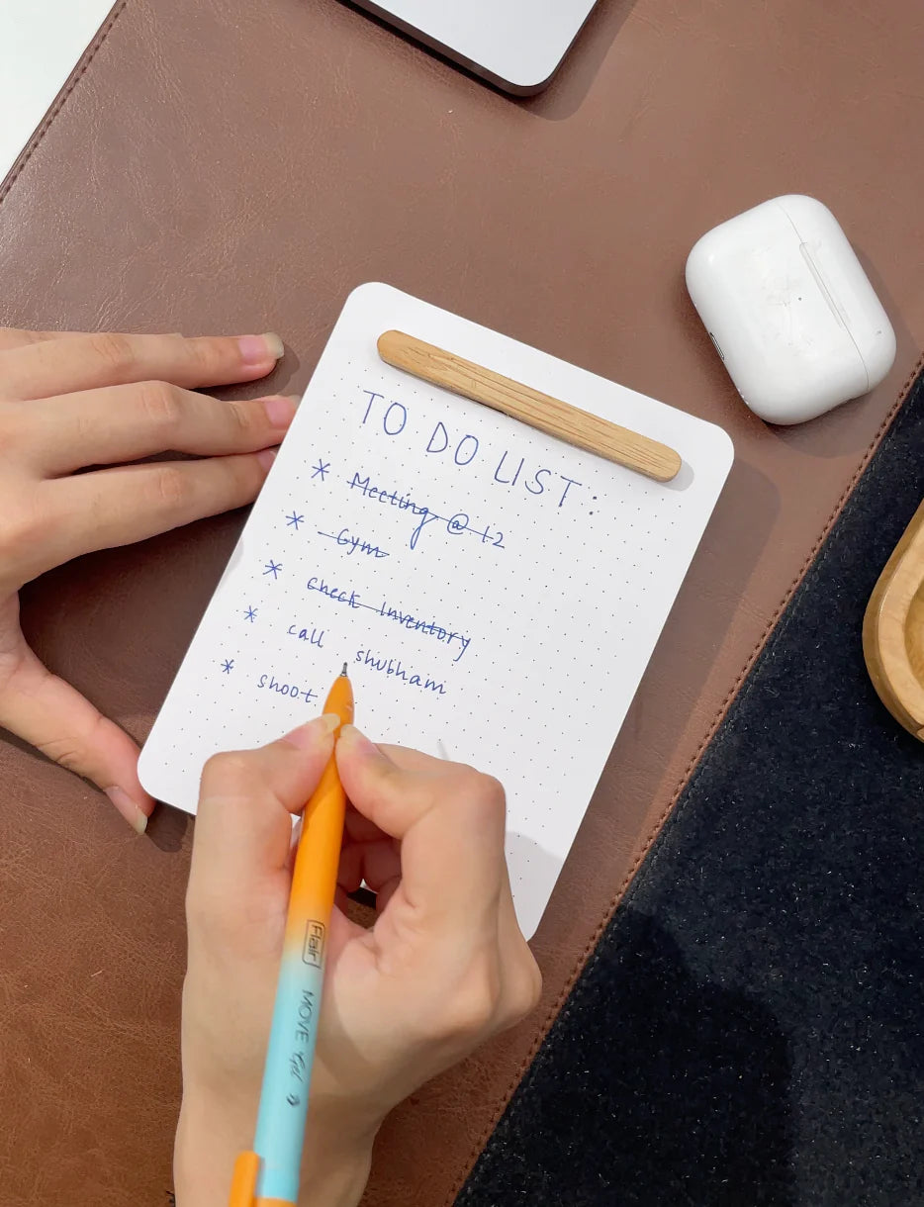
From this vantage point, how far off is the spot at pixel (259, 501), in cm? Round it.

30

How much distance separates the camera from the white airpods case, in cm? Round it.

29

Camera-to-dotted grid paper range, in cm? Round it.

30

